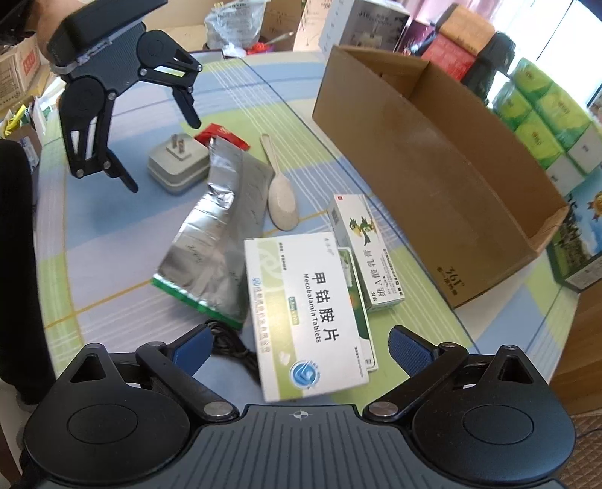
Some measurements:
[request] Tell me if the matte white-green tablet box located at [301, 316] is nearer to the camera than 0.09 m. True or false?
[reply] False
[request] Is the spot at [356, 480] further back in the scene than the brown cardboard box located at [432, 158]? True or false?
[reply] False
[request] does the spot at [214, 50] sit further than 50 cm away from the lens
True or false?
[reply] True
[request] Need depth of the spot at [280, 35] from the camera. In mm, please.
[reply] Around 937 mm
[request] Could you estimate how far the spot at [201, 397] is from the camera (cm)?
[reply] Around 6.0 cm
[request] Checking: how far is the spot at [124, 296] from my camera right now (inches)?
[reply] Around 8.5 in
